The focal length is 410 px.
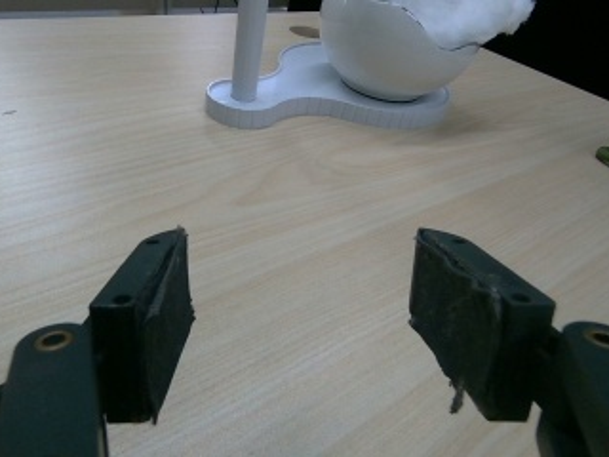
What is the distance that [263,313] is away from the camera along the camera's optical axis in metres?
0.19

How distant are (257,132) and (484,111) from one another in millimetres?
251

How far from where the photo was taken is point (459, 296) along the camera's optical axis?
8.5 cm

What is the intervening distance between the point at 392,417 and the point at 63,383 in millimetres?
138

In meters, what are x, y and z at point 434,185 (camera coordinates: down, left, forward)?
(-0.030, -0.091, 0.301)

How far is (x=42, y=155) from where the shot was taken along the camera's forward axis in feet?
0.78

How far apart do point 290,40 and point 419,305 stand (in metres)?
0.46

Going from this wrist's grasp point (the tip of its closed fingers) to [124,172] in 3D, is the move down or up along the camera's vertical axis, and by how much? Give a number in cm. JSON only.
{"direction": "up", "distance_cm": 4.2}

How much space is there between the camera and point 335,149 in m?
0.31

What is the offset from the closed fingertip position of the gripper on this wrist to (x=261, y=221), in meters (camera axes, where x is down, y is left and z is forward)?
(-0.011, 0.024, 0.119)

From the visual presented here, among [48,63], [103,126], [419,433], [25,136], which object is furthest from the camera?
[48,63]

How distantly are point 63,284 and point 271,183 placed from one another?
0.13 meters

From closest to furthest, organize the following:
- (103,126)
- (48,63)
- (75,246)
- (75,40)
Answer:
(75,246) → (103,126) → (48,63) → (75,40)

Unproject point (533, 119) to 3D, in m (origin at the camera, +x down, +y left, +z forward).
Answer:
(-0.111, -0.232, 0.440)

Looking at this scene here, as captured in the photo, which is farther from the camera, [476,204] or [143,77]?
[143,77]

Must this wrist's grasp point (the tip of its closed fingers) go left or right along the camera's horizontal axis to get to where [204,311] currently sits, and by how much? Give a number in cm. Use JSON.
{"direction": "left", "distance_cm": 4.4}

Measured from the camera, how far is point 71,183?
8.79 inches

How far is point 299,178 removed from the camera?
0.28 metres

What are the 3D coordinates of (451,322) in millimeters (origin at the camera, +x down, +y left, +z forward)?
(19, -30, 88)

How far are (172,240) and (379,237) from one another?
6.70 inches

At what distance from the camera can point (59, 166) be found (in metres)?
0.23

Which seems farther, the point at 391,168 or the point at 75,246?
the point at 391,168

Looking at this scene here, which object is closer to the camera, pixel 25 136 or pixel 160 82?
pixel 25 136

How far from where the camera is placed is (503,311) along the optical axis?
73 millimetres

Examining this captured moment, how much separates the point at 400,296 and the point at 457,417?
6.1 centimetres

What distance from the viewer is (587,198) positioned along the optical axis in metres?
0.33

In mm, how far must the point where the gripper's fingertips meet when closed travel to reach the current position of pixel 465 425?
108
